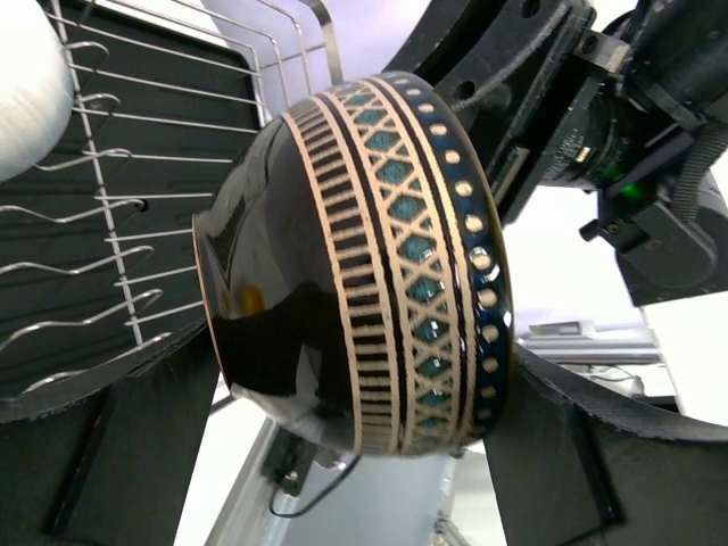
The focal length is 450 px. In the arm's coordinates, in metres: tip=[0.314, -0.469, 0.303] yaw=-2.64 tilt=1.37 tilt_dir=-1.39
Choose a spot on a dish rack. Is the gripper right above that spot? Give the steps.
Dish rack: pixel (180, 80)
Spot straight below the gripper: (9, 364)
Offset right in the picture ≈ 0.065 m
Offset up in the picture ≈ 0.261 m
Picture right, in the arm's axes = (cos(yaw), sin(yaw)) = (cos(-2.64), sin(-2.64)) = (-0.877, -0.481)
Picture up, in the arm's axes = (-sin(yaw), cos(yaw)) = (0.481, -0.877)
Move = offset right · picture right + offset up · picture up = 0.065 · (-0.877, -0.481) + 0.261 · (0.481, -0.877) = (0.069, -0.260) m
Target = tip + move = (0.314, -0.469) + (0.069, -0.260) = (0.383, -0.729) m
Distance to move = √(0.069² + (-0.260)²) = 0.269 m
Lined up (within 0.02 m)? 0.269 ≥ 0.02, so no
